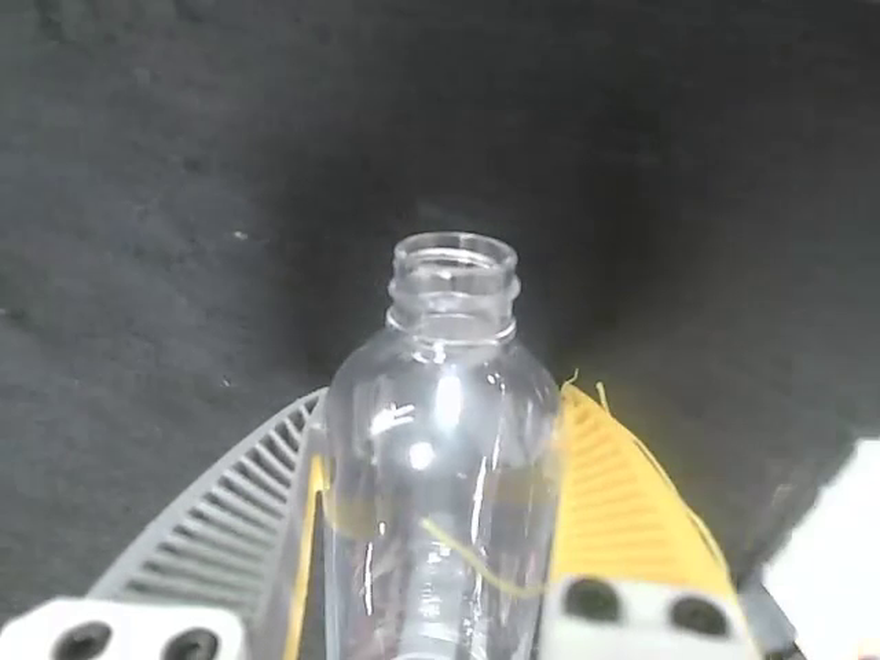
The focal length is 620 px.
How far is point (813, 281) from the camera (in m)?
0.13
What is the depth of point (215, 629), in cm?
7.1
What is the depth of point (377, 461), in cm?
10.7
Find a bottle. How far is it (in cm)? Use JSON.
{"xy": [444, 473], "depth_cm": 10.5}
